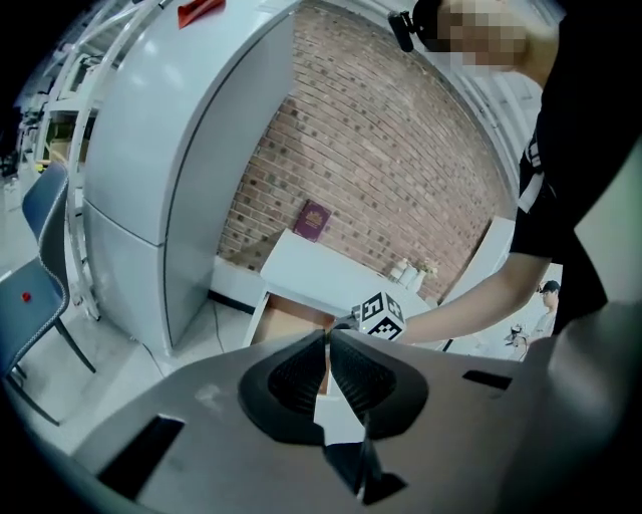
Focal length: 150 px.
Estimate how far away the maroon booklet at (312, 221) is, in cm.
90.6
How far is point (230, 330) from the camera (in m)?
0.86
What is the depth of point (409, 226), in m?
1.05
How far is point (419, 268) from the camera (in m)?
1.15
